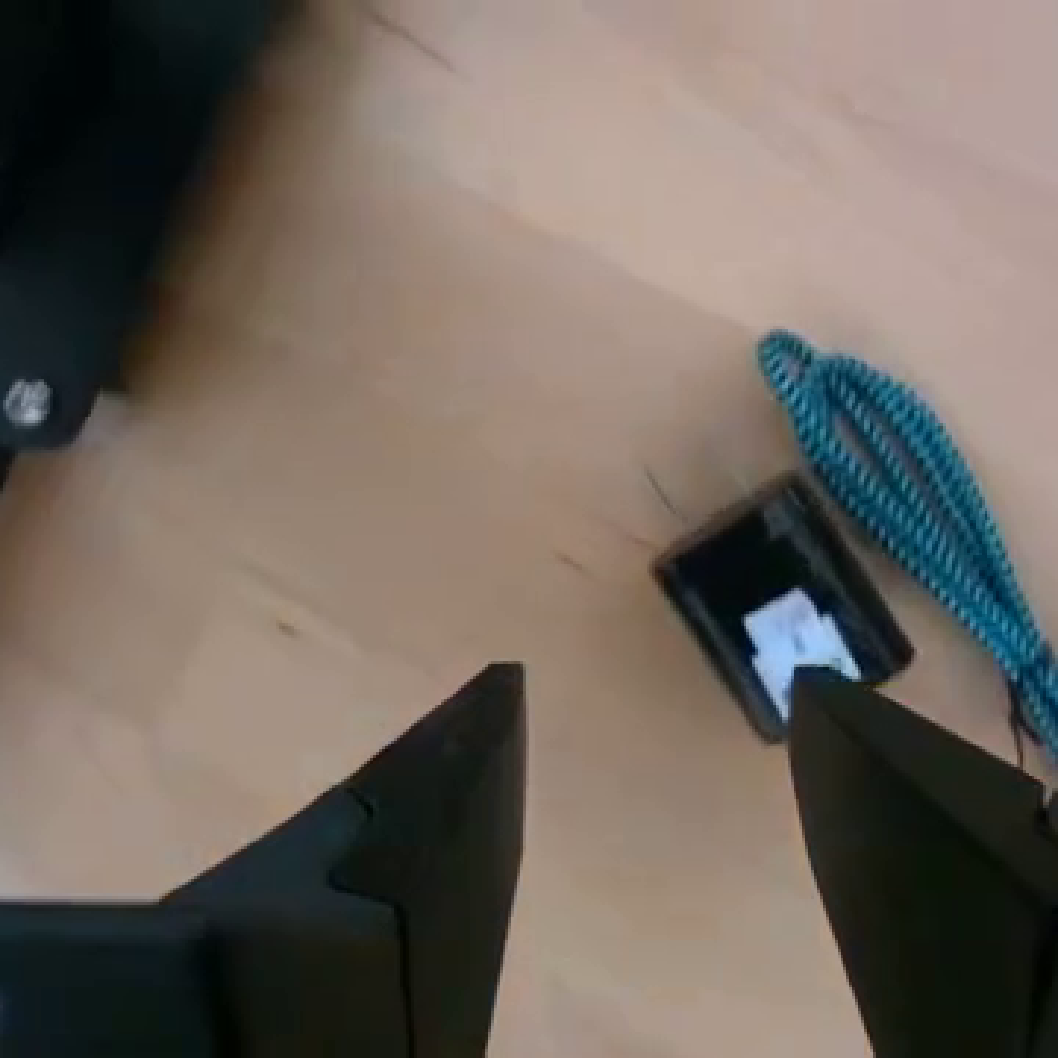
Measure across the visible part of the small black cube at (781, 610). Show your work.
Actual size ~ 3.1 cm
Endpoints: (709, 656), (853, 565)
Size in pixels = sqrt((853 - 709)**2 + (656 - 565)**2) = 170 px
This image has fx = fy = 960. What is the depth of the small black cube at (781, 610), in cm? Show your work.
Depth = focal length * actual size / size in pixels = 960 * 3.1 / 170 = 17.5 cm
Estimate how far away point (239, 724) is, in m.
0.209
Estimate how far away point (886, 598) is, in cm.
18.6
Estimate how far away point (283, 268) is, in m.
0.198
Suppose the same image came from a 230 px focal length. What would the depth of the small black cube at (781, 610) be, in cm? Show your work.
Depth = focal length * actual size / size in pixels = 230 * 3.1 / 170 = 4.2 cm
